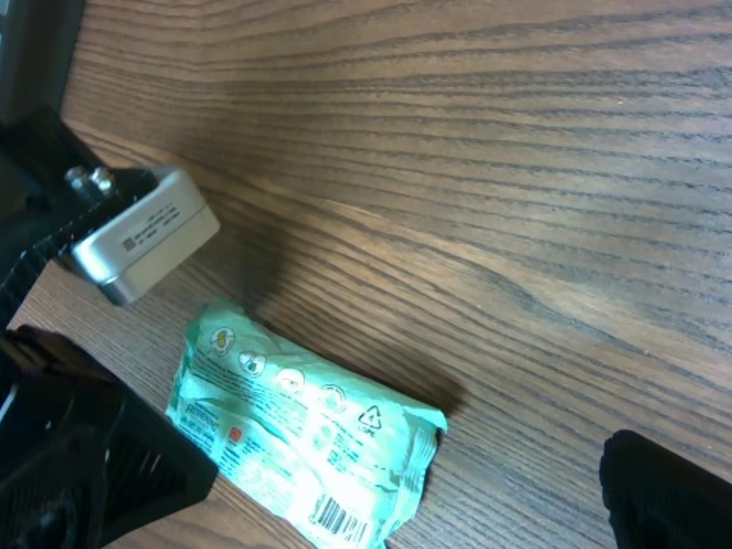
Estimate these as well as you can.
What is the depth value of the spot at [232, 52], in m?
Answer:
about 0.258 meters
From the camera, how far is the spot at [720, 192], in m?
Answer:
about 0.155 meters
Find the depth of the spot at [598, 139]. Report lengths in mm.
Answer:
about 172 millimeters
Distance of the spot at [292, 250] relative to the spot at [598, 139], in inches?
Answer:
about 5.4 inches
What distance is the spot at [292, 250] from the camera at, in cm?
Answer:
about 23.6 centimeters
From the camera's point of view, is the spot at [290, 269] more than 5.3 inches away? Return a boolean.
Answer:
true
